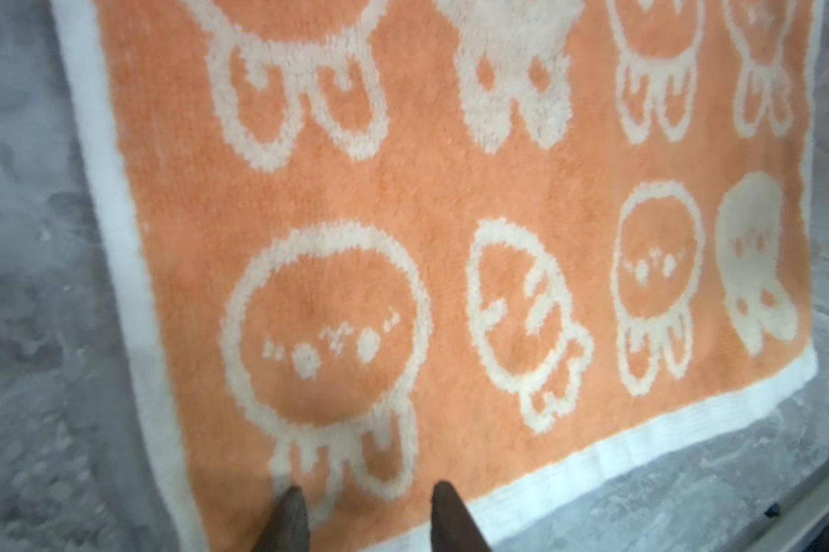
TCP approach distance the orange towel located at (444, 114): 5 centimeters
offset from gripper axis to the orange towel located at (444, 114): 2 centimeters right, then 7 centimeters up
